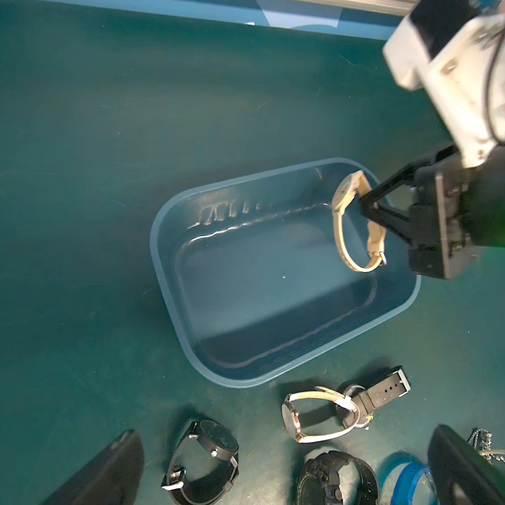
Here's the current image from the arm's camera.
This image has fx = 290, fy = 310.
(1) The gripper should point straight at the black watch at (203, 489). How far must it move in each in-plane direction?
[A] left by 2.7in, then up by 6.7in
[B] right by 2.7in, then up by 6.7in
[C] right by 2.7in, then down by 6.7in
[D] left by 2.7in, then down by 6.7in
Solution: [D] left by 2.7in, then down by 6.7in
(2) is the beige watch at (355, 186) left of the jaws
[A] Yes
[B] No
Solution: [B] No
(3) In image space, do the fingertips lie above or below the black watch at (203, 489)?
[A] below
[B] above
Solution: [B] above
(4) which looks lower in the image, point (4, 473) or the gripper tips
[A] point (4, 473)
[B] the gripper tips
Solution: [A] point (4, 473)
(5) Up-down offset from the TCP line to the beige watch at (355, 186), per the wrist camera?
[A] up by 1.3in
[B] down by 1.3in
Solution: [A] up by 1.3in
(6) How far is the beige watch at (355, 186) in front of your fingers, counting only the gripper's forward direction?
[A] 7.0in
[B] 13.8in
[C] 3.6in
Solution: [A] 7.0in
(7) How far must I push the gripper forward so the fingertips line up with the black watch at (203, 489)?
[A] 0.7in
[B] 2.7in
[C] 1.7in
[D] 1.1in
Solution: [B] 2.7in
